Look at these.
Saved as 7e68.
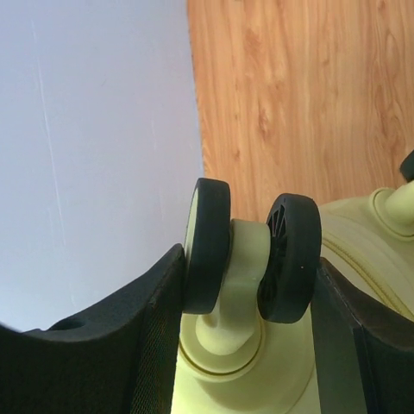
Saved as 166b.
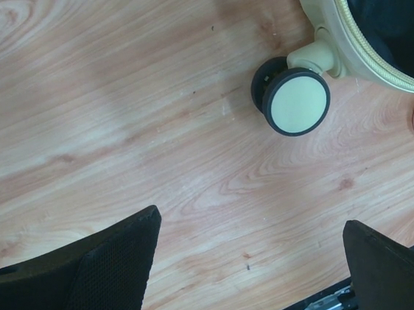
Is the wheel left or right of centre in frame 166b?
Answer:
right
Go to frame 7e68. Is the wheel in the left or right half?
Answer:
right
